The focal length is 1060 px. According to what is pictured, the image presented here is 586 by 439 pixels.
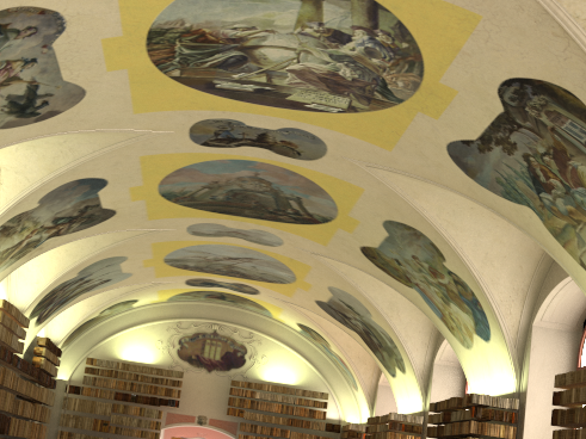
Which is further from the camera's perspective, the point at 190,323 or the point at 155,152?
the point at 190,323

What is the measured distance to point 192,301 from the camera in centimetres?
3747

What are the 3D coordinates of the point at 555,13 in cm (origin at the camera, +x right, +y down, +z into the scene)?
(276, -217, 1151)

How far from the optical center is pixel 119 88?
15.9 meters

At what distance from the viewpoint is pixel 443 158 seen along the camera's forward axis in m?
16.6

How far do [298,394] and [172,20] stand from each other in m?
24.3

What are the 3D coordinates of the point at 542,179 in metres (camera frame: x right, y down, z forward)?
(3.46, -0.55, 15.09)

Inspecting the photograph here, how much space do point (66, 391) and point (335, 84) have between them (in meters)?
23.1

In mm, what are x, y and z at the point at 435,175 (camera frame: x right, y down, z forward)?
(2293, -704, 17461)

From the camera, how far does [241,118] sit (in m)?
17.6

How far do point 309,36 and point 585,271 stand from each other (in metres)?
5.46

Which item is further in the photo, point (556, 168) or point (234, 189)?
point (234, 189)

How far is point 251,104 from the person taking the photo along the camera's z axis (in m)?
16.9

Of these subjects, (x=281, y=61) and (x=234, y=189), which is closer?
(x=281, y=61)

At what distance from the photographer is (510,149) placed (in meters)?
15.0

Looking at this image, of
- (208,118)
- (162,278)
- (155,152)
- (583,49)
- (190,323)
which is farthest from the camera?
(190,323)

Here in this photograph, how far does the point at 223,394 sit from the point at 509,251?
19.2 metres

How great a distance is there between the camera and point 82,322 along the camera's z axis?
115ft

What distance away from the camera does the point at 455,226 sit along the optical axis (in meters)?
19.4

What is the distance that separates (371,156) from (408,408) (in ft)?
43.8

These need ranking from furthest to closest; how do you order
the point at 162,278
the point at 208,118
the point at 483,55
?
the point at 162,278
the point at 208,118
the point at 483,55

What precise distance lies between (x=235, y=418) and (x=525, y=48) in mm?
26309

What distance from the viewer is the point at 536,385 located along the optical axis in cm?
1996
